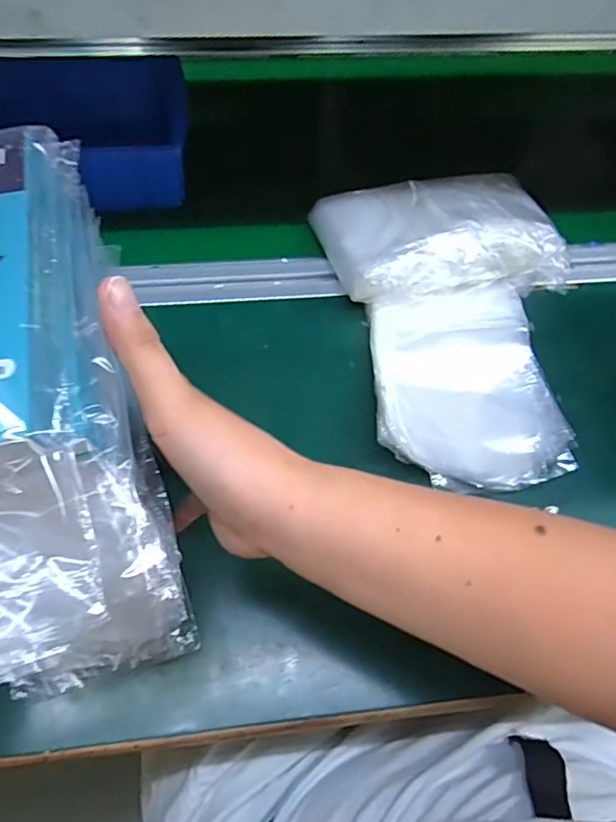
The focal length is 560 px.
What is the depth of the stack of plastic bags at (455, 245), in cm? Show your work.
Opposite edges: (322, 247), (558, 231)
Actual size ≈ 19.2 cm
Size in pixels = sqrt((558 - 322)^2 + (247 - 231)^2) = 237 px
Depth = focal length * actual size / size in pixels = 560 * 19.2 / 237 = 45.4 cm
